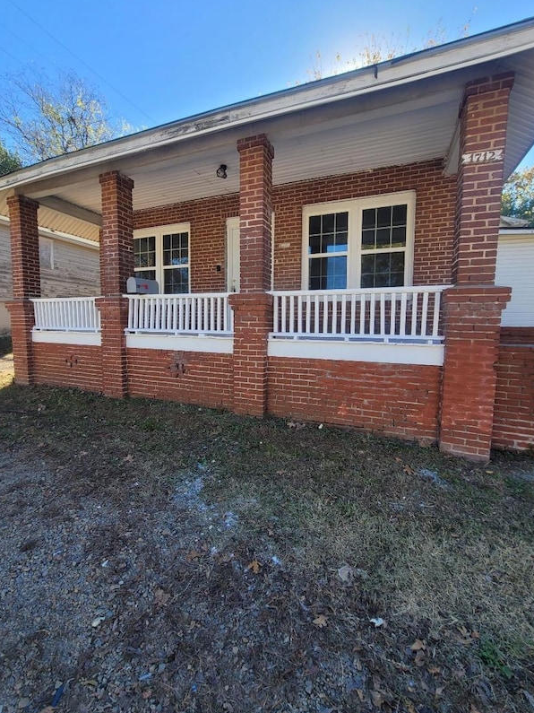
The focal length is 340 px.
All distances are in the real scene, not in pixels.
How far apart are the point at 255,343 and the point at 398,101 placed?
3.05 metres

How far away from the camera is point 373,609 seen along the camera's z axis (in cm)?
186

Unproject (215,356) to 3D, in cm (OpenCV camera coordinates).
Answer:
(-74, 0, 488)

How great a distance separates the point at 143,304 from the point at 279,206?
3091mm

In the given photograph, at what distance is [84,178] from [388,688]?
6817mm

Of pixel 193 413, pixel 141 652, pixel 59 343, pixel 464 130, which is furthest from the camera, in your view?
pixel 59 343

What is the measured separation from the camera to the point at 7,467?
3463mm

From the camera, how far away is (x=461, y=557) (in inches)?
86.9

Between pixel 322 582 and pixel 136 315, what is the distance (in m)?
4.75

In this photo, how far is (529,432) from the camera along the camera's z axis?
3577 mm

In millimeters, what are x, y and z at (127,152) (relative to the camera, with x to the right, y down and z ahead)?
(-1935, -2837, 4651)

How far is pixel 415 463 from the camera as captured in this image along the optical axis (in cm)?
340

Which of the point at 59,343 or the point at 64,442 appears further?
the point at 59,343

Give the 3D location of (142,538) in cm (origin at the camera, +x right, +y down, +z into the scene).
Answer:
(-88, 128, 243)

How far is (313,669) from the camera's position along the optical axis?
5.11 feet

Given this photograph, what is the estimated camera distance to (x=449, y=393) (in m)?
3.53

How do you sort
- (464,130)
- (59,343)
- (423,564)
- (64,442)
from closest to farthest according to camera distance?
(423,564) → (464,130) → (64,442) → (59,343)

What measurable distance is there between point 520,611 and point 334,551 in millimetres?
985

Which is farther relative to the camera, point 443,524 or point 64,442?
point 64,442

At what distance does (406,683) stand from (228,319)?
4.44 metres

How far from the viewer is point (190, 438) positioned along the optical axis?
13.4 ft

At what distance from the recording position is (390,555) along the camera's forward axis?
2.24m

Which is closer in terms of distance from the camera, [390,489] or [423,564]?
[423,564]
